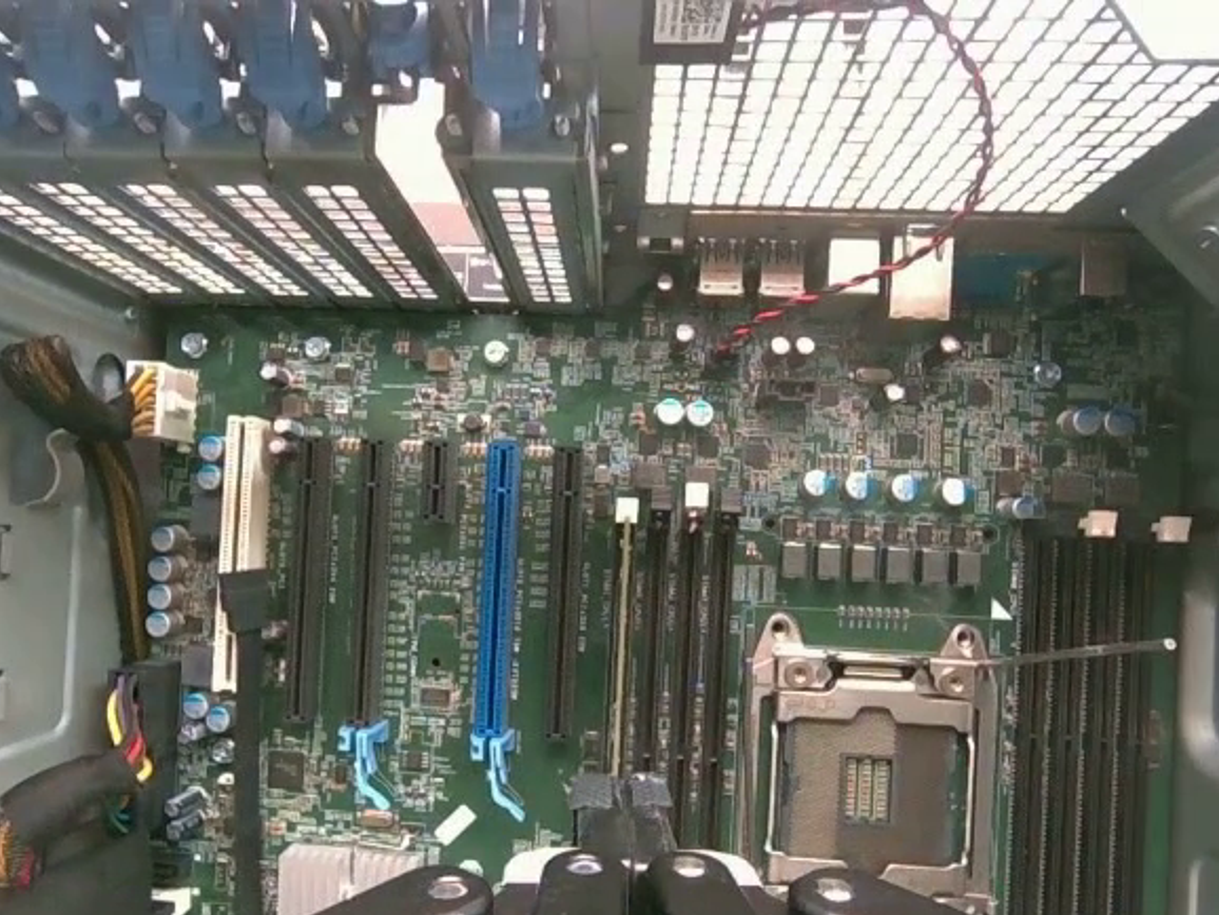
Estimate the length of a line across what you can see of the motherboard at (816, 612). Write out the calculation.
Actual size ≈ 31.6 cm
Opposite edges: (157, 609), (1173, 614)
Apparent size = √((1173 − 157)² + (614 − 609)²) = 1016 px
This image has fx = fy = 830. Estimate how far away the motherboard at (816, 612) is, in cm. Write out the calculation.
Depth = focal length × actual size ÷ apparent size = 830 × 31.6 ÷ 1016 = 25.8 cm
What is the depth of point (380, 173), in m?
0.17
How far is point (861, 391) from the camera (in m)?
0.26
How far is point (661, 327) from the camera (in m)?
0.26
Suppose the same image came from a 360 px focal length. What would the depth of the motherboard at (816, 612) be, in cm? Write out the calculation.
Depth = focal length × actual size ÷ apparent size = 360 × 31.6 ÷ 1016 = 11.2 cm
